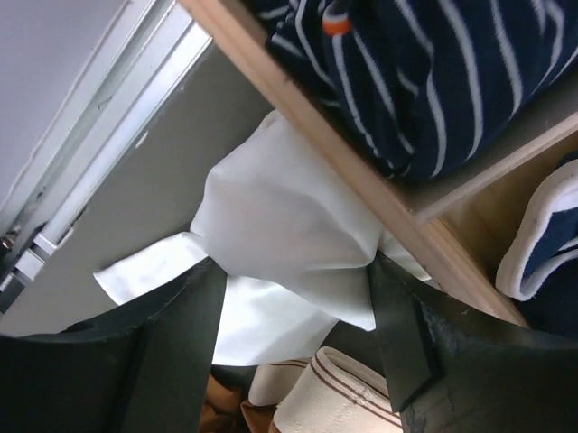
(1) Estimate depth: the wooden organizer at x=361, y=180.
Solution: ~9.0cm
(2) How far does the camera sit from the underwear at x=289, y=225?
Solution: ~12.1cm
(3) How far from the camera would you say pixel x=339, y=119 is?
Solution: ~8.5cm
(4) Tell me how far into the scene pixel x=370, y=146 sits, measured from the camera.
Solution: ~8.0cm
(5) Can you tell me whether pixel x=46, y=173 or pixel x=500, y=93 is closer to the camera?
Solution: pixel x=500, y=93
